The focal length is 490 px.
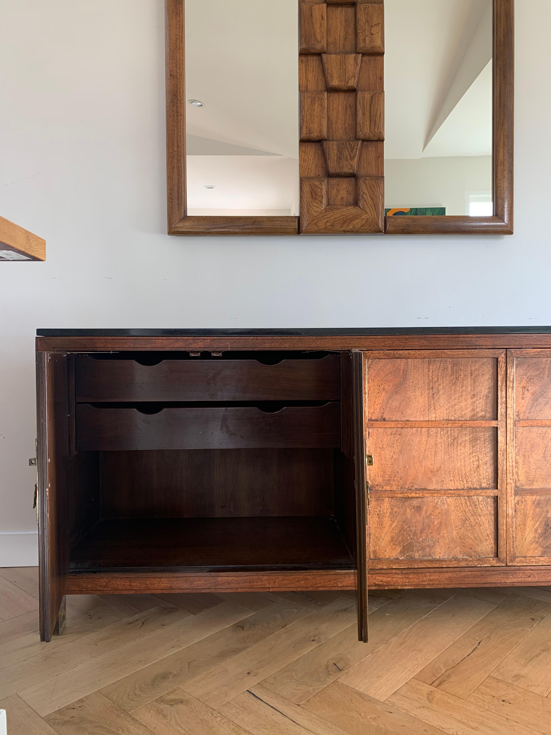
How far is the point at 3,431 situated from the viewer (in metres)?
1.67

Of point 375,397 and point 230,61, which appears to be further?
point 230,61

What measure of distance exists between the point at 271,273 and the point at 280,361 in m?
0.53

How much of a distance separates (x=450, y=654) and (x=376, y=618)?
8.3 inches

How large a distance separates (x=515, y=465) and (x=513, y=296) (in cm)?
74

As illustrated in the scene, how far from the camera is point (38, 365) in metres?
1.05

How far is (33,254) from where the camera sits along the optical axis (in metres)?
0.80

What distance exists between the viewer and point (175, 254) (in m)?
1.69

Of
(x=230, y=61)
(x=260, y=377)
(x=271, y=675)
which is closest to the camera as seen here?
(x=271, y=675)

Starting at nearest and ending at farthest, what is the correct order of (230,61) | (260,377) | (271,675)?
(271,675), (260,377), (230,61)

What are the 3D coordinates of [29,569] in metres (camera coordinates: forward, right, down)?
(1.63, -0.82, 0.68)

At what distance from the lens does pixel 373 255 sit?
5.57ft

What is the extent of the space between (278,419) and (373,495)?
0.30 meters

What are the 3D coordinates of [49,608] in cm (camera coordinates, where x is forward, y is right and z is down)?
(107, -50, 53)

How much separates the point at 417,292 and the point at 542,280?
443mm

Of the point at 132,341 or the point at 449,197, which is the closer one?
the point at 132,341

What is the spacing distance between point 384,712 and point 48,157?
184 centimetres

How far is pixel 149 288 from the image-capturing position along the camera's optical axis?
5.53 ft

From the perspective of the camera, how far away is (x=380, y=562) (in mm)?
1209

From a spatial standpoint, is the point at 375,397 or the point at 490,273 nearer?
the point at 375,397

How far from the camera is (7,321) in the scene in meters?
1.66

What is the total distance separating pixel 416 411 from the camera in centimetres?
121

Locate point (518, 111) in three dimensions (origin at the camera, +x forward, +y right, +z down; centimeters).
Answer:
(169, 84, -89)
